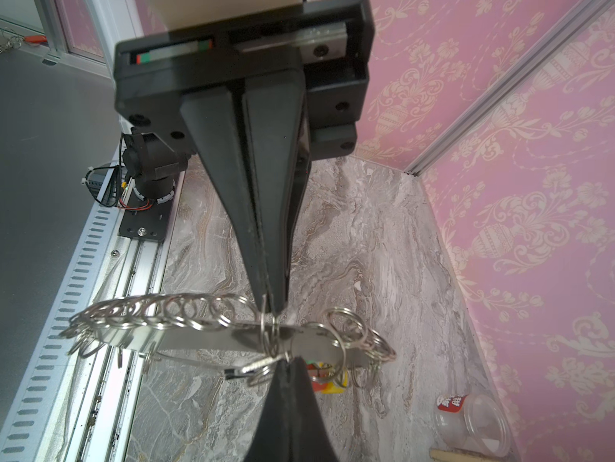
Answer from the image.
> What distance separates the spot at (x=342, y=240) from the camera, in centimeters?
The range from the camera to the spot at (x=342, y=240) is 62 cm.
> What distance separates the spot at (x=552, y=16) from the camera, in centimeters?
The range from the camera to the spot at (x=552, y=16) is 59 cm.
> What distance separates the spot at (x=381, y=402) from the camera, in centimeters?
The range from the camera to the spot at (x=381, y=402) is 49 cm.
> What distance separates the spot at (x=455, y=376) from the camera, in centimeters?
The range from the camera to the spot at (x=455, y=376) is 59 cm.
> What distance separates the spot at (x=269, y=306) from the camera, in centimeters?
The range from the camera to the spot at (x=269, y=306) is 10 cm.
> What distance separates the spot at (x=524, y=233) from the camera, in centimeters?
The range from the camera to the spot at (x=524, y=233) is 64 cm.
